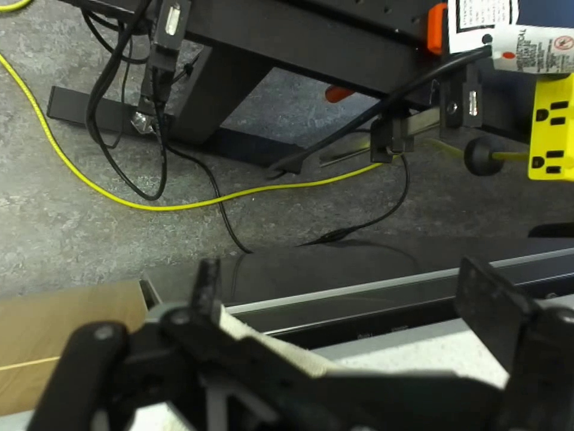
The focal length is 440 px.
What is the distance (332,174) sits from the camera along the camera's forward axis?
46.14 inches

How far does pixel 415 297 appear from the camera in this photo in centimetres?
36.8

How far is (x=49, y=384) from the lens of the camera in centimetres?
8.8

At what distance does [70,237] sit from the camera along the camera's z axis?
0.94 metres

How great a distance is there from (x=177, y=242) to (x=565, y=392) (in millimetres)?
986

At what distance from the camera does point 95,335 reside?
0.10 m

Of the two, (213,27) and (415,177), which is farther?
(415,177)

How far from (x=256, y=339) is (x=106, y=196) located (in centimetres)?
96.2

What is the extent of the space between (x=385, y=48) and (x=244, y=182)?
0.75m

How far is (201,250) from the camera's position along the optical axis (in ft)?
3.41

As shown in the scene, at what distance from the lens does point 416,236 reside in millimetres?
1264

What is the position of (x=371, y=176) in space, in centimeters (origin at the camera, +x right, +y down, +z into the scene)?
(22.7, -10.5, 121.6)

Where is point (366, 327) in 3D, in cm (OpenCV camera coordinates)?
(5.7, 8.1, 32.2)

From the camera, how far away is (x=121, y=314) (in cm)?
53.0

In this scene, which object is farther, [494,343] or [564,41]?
[564,41]

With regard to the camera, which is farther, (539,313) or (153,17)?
(153,17)

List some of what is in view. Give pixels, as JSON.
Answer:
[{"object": "cloth", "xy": [286, 349]}]

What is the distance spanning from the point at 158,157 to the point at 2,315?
1.661 ft
